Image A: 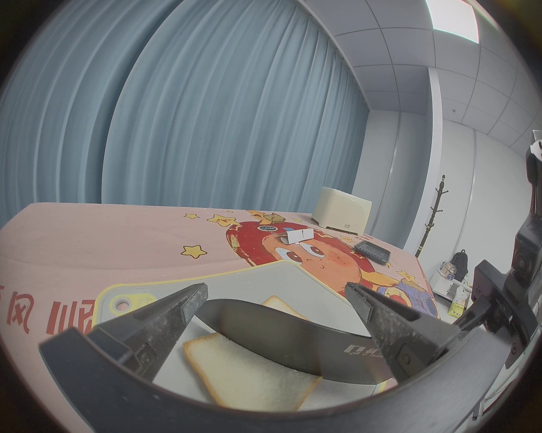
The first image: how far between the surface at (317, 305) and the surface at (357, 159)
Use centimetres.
287.0
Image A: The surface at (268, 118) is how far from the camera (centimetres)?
100.5
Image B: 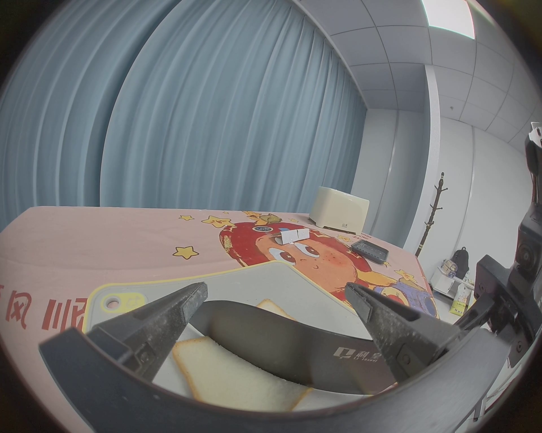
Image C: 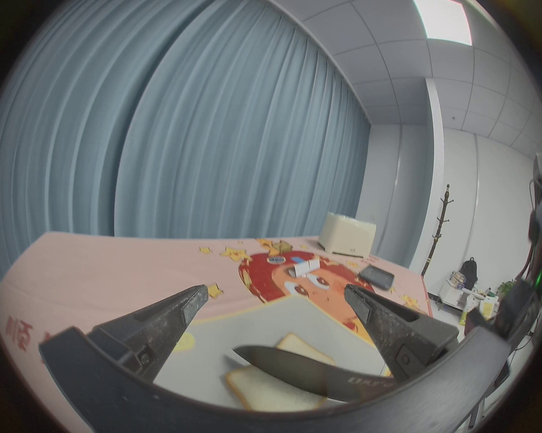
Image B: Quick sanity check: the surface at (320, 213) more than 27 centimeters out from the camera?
Yes
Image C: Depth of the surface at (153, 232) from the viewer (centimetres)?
68.1
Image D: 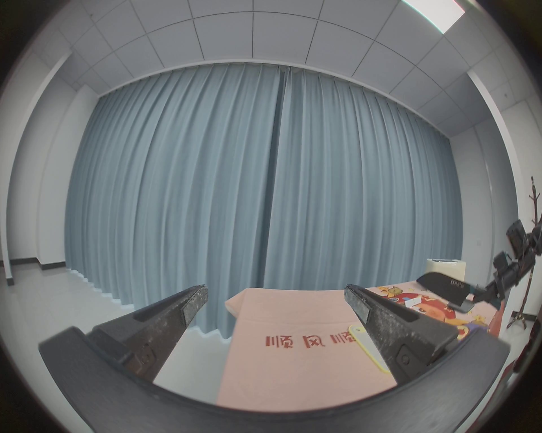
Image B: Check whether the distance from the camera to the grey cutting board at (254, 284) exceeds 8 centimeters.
Yes
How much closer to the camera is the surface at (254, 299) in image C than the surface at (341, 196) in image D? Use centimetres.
93.5
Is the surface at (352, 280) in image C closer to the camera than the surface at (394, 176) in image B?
Yes
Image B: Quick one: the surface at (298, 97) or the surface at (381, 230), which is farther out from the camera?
surface at (381, 230)
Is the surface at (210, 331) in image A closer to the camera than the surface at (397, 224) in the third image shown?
Yes
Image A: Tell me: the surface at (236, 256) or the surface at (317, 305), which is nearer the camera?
surface at (317, 305)
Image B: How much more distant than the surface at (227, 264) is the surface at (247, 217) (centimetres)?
26.1
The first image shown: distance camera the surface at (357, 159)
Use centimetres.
231.9
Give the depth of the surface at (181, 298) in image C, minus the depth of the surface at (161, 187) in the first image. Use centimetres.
-66.3
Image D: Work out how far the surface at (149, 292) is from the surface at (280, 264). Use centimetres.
119.9
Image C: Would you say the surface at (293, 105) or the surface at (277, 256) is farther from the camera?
surface at (293, 105)
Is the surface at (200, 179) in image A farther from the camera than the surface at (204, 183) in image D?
No
